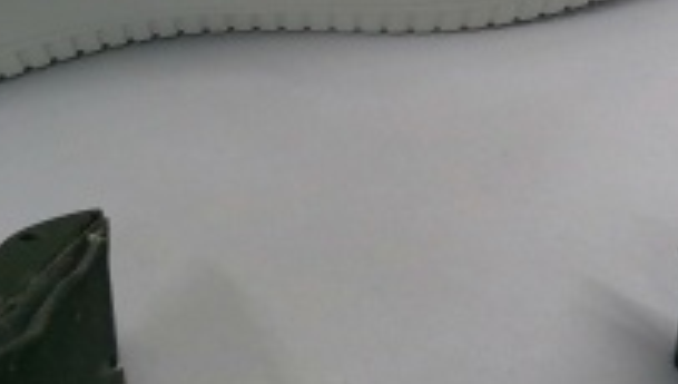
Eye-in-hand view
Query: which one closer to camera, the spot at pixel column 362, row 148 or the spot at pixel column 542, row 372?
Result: the spot at pixel column 542, row 372
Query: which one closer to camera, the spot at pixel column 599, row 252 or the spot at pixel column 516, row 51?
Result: the spot at pixel column 599, row 252
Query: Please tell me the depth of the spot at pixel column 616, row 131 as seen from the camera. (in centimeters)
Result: about 13.0 centimetres
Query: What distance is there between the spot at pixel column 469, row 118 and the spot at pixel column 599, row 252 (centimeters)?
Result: about 3.4 centimetres
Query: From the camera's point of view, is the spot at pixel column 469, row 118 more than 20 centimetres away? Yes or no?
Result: no
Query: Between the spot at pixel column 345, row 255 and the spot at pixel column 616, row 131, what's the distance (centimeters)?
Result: about 5.5 centimetres
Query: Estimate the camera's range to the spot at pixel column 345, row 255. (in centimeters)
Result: about 11.4 centimetres
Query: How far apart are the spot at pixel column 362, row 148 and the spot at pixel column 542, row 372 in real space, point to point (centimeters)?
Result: about 4.9 centimetres
